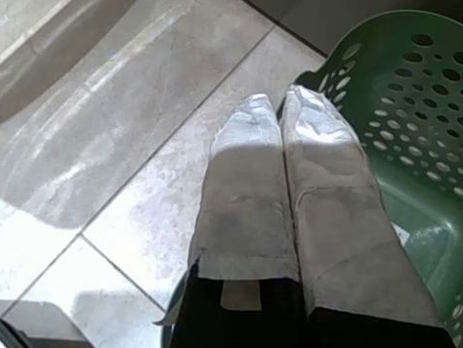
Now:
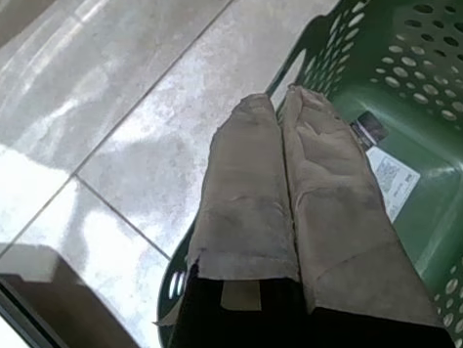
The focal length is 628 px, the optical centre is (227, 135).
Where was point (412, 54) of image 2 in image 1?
[396, 117]
